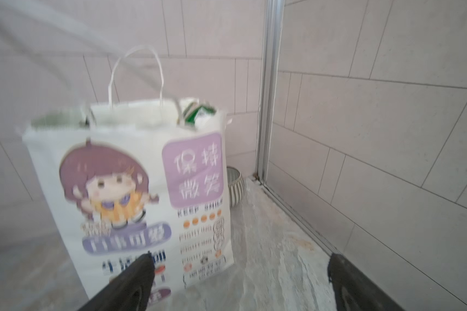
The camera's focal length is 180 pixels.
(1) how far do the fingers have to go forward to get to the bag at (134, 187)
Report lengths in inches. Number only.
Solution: 4.0
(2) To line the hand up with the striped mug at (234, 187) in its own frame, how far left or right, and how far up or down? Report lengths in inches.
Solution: left: 0.3, then down: 6.5
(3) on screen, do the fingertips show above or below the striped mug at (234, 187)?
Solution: below
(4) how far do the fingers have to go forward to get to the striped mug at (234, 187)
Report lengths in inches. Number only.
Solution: 11.9
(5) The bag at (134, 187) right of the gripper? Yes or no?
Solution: no
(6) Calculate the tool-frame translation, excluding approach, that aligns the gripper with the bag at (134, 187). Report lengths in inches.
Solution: left: 4.3, then down: 1.0
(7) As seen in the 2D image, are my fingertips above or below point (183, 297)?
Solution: above
